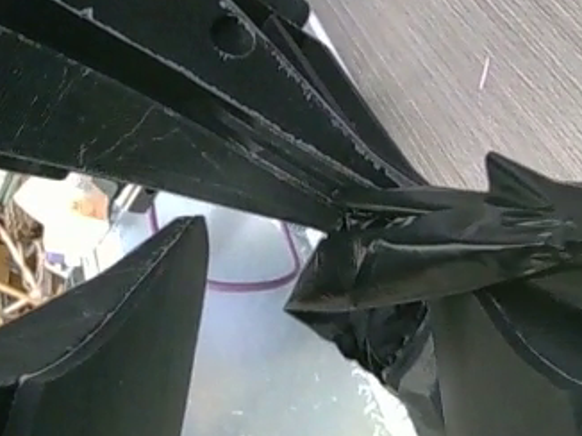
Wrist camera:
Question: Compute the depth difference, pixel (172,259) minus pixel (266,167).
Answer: About -3.2 cm.

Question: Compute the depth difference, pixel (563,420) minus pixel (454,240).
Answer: About -5.6 cm.

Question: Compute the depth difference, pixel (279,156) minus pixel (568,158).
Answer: About -28.8 cm.

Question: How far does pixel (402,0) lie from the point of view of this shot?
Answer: About 58.0 cm.

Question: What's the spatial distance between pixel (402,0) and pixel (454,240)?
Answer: About 50.4 cm.

